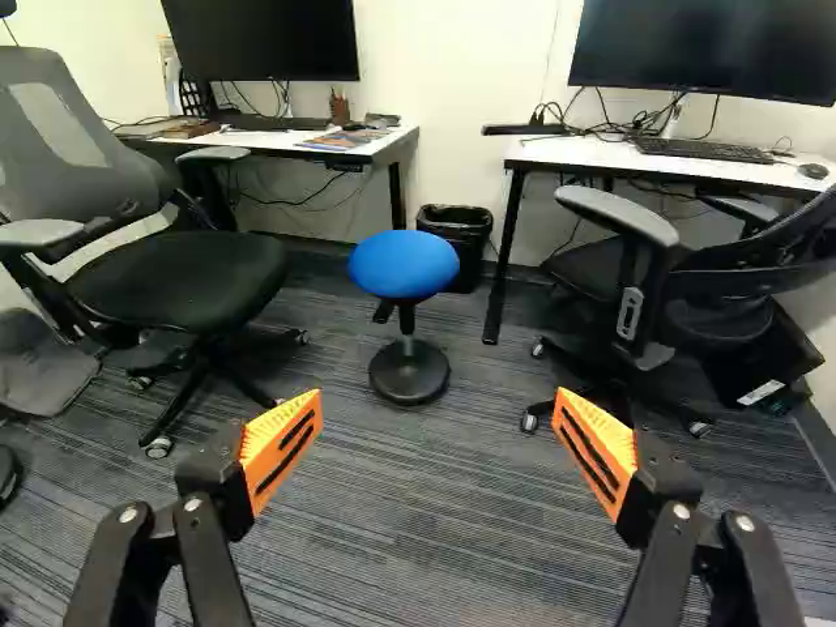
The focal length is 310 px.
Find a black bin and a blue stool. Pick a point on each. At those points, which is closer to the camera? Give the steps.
Black bin: at (465, 227), depth ≈ 148.1 cm
Blue stool: at (401, 267), depth ≈ 82.3 cm
Depths: 82.3 < 148.1
Closer: blue stool
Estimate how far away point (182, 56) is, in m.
1.293
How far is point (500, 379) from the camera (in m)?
1.279
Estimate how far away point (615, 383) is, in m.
1.144
